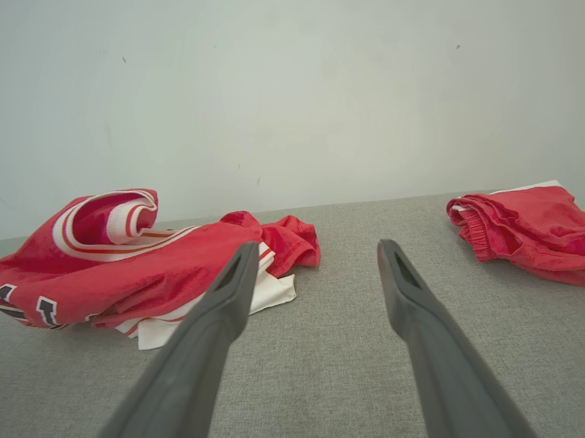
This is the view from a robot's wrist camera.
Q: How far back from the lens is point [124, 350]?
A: about 24.7 centimetres
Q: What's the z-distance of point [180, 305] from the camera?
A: about 22.9 centimetres
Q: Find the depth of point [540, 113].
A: about 49.7 centimetres
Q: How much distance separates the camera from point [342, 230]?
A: about 36.6 centimetres
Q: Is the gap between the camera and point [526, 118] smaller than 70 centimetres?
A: yes
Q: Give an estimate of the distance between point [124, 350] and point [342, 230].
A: about 24.8 centimetres
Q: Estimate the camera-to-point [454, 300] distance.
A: about 23.2 centimetres
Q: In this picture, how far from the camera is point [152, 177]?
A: about 64.8 centimetres
